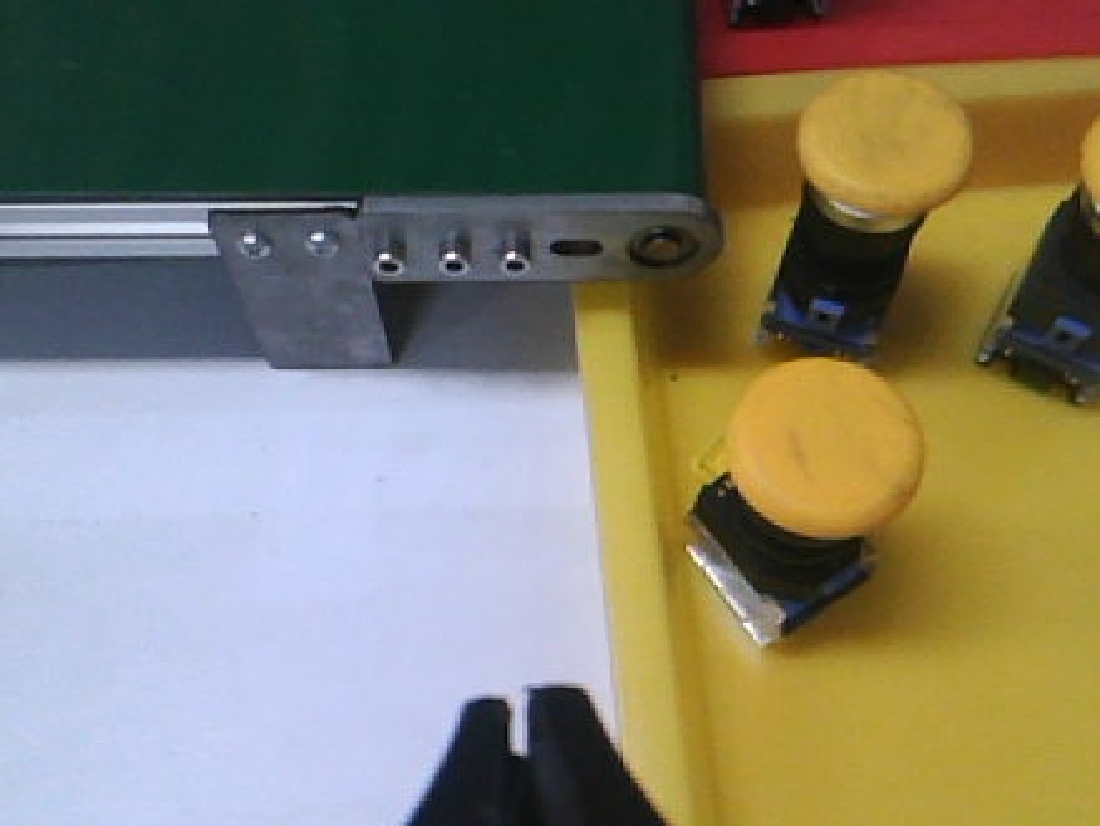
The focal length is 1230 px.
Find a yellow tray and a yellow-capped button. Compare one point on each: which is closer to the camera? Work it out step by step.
Yellow tray: pixel (1015, 794), depth ≈ 28.2 cm
Yellow-capped button: pixel (827, 443), depth ≈ 23.7 cm
Compare the depths: 23.7 < 28.2
Closer: yellow-capped button
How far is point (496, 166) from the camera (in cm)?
27.6
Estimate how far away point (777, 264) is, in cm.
34.4
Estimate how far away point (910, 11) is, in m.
0.378
